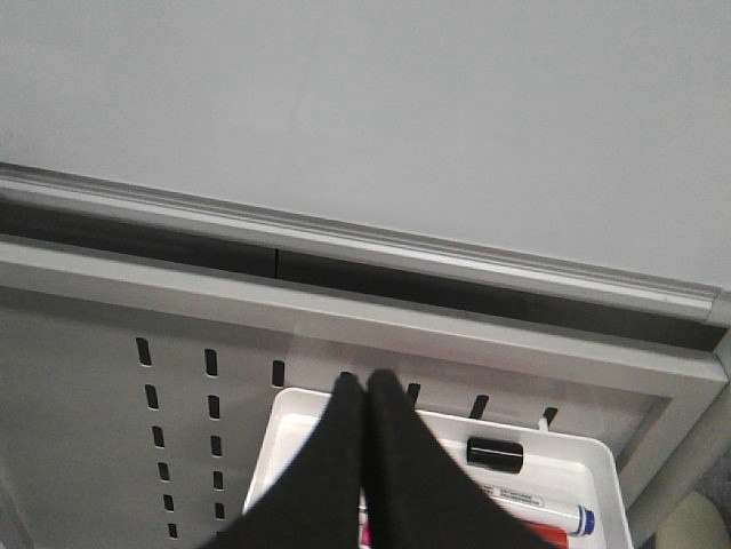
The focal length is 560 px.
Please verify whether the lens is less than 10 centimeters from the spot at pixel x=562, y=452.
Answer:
no
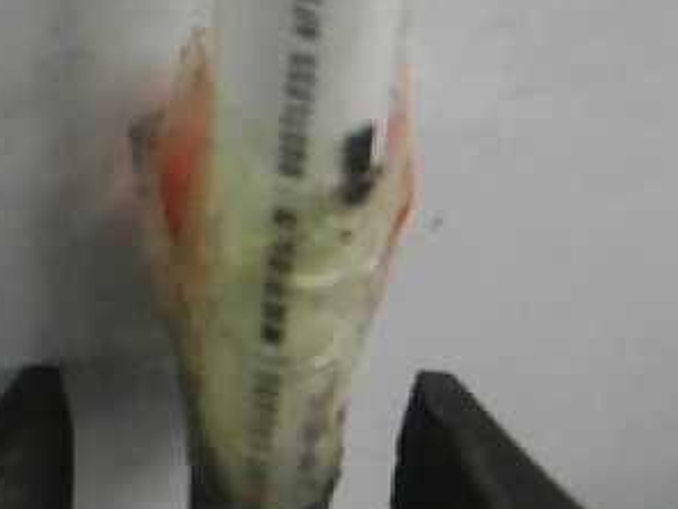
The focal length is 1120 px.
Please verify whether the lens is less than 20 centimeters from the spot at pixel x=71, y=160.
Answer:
yes
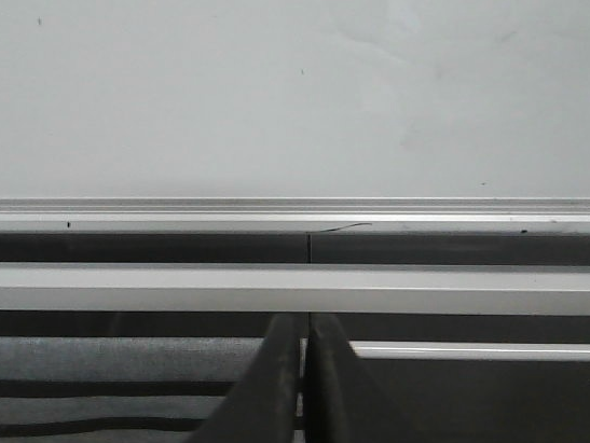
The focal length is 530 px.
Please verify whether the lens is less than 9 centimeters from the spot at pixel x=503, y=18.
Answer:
no
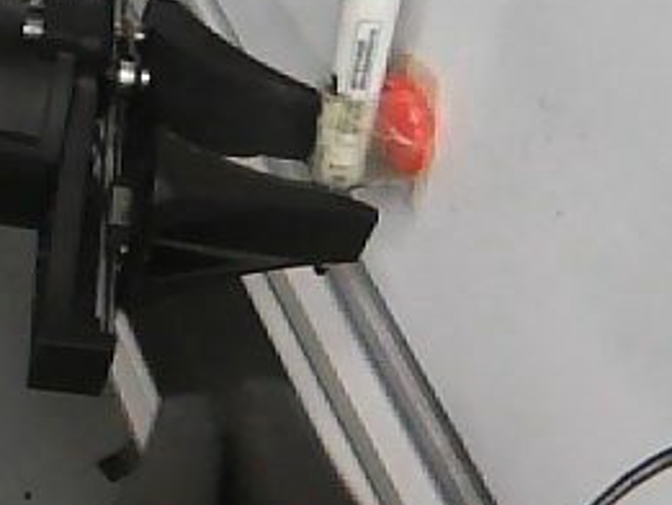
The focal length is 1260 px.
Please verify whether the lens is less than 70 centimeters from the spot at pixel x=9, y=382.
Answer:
no
